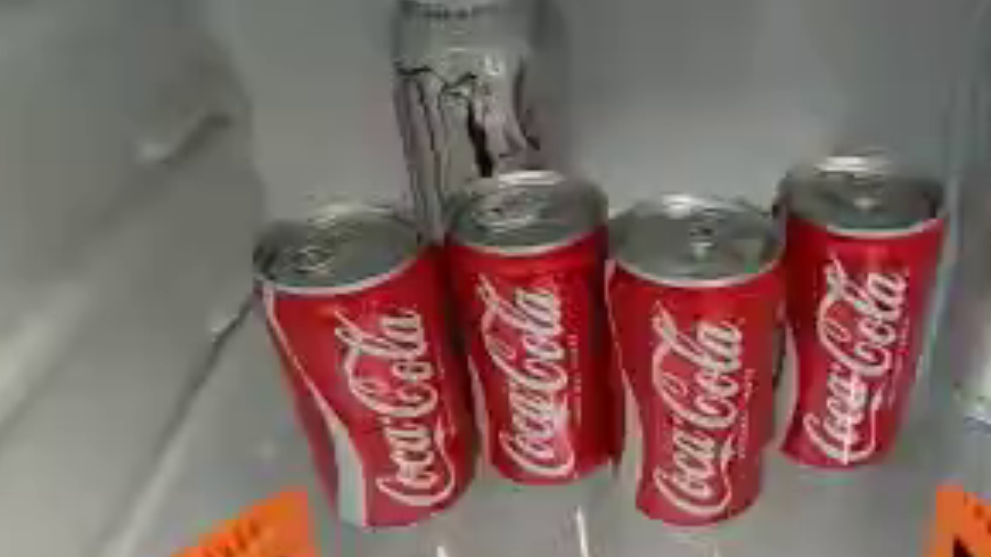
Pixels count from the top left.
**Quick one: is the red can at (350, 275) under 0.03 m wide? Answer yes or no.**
no

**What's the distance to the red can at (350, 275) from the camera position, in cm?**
about 23.6 cm

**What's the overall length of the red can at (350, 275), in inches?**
about 4.2 in

